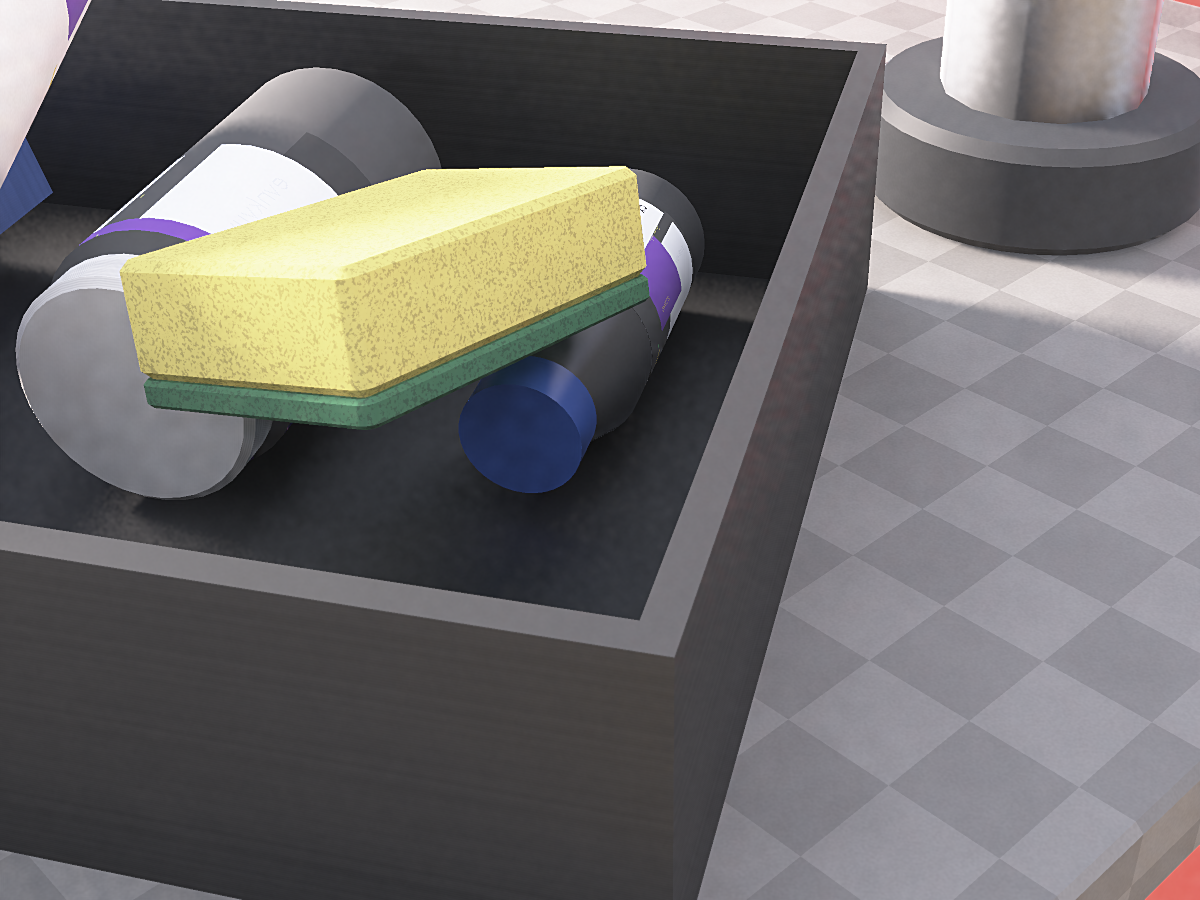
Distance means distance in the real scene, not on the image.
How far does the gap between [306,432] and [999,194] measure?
0.721ft

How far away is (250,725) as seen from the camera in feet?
0.902

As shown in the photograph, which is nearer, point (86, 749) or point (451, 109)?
point (86, 749)

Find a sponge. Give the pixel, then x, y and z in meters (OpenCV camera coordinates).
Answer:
(385, 293), at (-0.040, -0.029, 0.305)

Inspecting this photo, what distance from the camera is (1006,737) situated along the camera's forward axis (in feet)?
1.093

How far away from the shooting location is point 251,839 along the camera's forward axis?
0.292m

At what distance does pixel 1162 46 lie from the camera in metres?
0.652

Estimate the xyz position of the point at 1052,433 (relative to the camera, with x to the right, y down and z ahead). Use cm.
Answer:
(11.6, -0.4, 42.5)

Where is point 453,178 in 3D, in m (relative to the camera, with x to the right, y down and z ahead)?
(-0.034, -0.063, 0.385)

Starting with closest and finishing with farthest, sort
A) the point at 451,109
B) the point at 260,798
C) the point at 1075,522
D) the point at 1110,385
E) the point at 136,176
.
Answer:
the point at 260,798 < the point at 1075,522 < the point at 1110,385 < the point at 451,109 < the point at 136,176

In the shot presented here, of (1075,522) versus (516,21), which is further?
(516,21)

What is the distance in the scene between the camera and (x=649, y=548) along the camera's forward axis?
383 mm

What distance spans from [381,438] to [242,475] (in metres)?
0.036

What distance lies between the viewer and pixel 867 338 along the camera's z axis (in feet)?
1.531

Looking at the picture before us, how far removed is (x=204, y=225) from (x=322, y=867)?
0.162 metres

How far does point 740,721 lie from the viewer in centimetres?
32.8

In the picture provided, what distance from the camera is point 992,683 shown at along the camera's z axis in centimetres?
34.6
